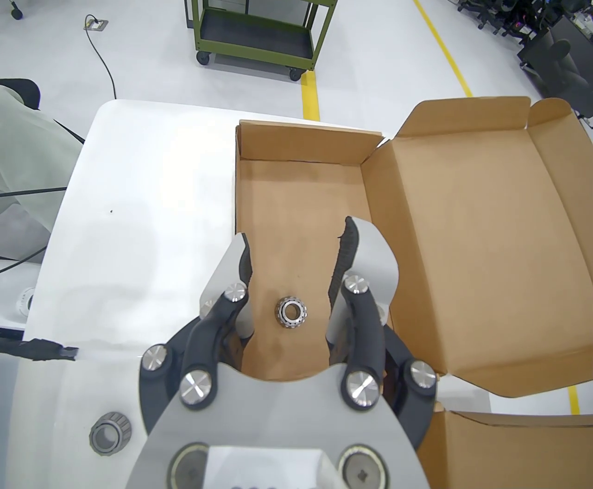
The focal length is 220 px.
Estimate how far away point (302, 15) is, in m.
1.177
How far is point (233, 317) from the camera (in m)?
0.081
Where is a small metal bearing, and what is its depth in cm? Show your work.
Pixel: (289, 313)
Opposite edges: (291, 296), (291, 328)
Size in the image = 328 − 296 = 32 px
Real size ≈ 3.6 cm
Depth = focal length × real size / size in the image = 220 × 3.6 / 32 = 24.8 cm
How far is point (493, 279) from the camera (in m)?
0.239
